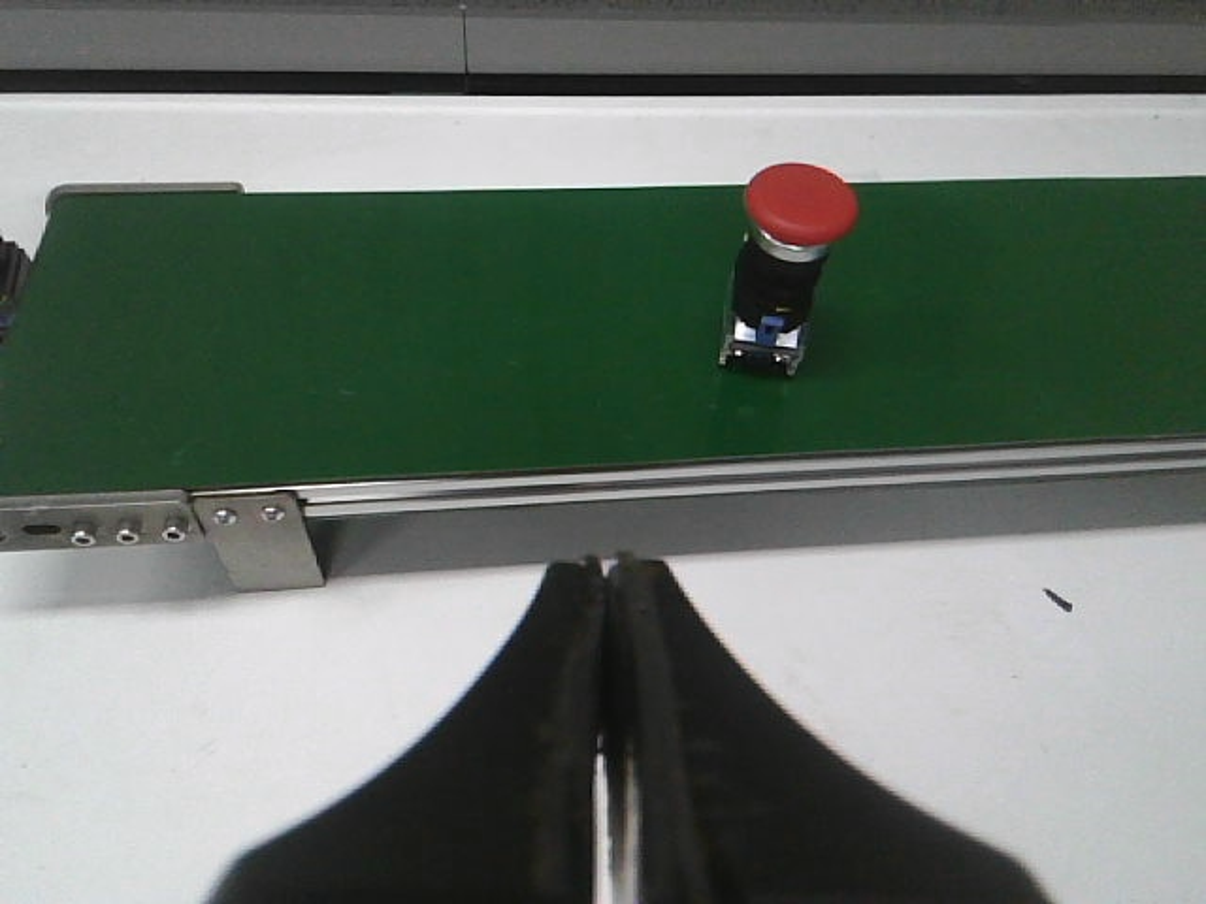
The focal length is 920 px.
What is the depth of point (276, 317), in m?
0.357
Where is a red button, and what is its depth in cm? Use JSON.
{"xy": [798, 202], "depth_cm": 29.9}
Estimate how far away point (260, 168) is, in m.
0.508
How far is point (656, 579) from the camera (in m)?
0.110
